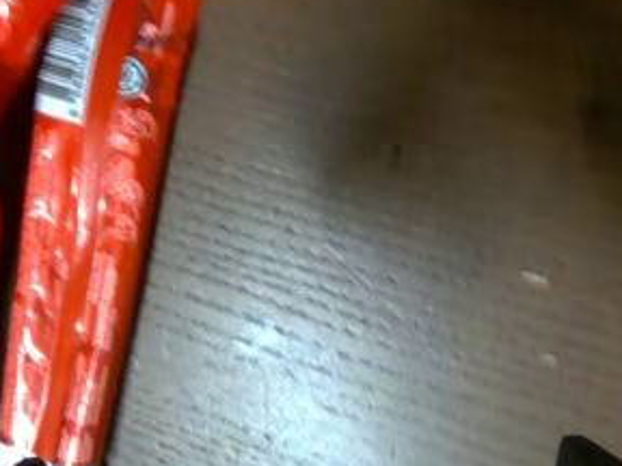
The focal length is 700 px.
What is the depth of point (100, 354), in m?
0.164
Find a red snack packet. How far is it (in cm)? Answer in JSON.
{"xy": [124, 29], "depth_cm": 14.5}
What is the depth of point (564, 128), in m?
0.136
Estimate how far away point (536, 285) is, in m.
0.144
